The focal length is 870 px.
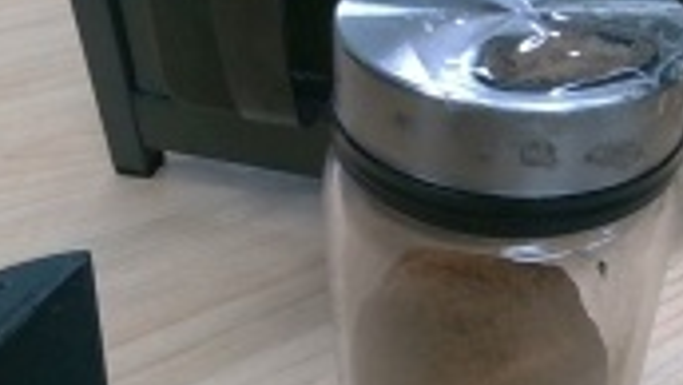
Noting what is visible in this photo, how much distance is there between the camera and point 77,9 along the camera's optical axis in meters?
0.248

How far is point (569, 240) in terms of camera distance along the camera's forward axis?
119 mm

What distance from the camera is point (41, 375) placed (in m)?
0.082

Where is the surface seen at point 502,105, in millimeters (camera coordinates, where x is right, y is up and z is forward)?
(21, 11, 109)

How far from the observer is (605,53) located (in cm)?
11.7

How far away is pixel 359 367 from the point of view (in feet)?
0.489

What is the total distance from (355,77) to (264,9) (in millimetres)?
76

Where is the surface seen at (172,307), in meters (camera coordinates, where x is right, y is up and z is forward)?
(-0.044, -0.030, 0.231)

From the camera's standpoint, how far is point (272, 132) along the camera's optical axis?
256mm

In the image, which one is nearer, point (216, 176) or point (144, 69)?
point (144, 69)

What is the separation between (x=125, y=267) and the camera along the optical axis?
0.245 m

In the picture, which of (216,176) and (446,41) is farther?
(216,176)

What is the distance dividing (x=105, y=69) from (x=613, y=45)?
17.5cm

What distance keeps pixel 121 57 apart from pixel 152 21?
27mm

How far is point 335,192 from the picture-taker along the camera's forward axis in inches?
5.35

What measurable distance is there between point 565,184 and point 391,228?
2.7 cm

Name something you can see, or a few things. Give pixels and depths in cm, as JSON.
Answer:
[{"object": "shiny metal lid", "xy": [486, 113], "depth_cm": 10.9}]

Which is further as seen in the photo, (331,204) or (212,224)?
(212,224)
